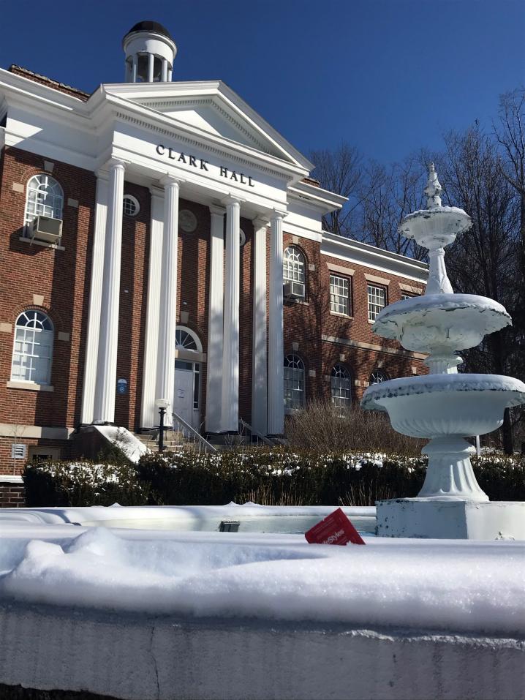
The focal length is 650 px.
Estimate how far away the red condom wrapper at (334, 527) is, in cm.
279.3
